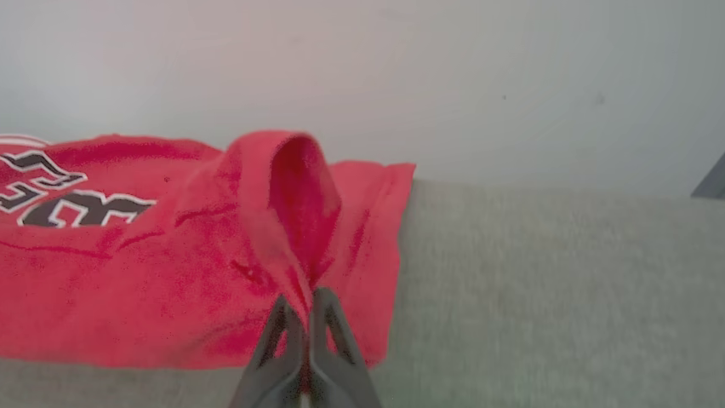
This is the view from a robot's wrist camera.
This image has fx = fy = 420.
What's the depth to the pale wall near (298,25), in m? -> Estimated at 0.320 m.
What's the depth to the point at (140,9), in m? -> Estimated at 0.315 m.
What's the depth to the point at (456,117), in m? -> Estimated at 0.378 m.
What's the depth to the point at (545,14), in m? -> Estimated at 0.304 m.
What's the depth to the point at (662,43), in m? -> Estimated at 0.315 m.
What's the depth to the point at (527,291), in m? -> Estimated at 0.201 m.
